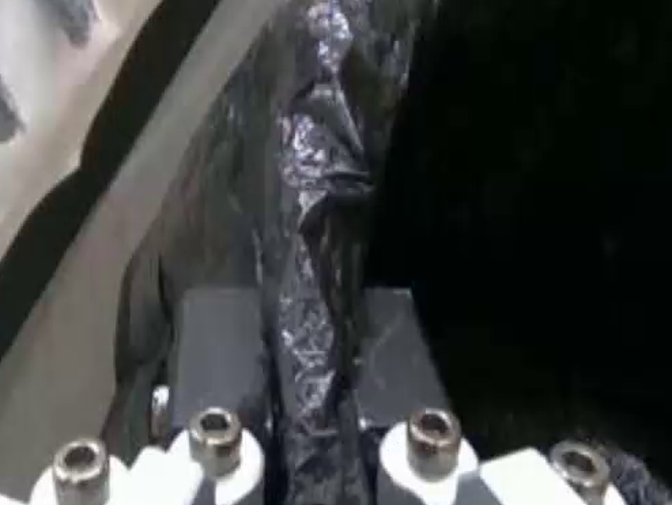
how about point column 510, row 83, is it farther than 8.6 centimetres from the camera yes
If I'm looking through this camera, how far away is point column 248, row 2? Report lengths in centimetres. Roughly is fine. 71 centimetres
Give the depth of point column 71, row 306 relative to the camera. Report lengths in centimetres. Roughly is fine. 47 centimetres
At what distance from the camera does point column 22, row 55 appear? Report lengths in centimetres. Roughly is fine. 30 centimetres
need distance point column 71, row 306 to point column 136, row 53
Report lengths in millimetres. 156 millimetres
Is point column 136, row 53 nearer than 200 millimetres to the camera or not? no
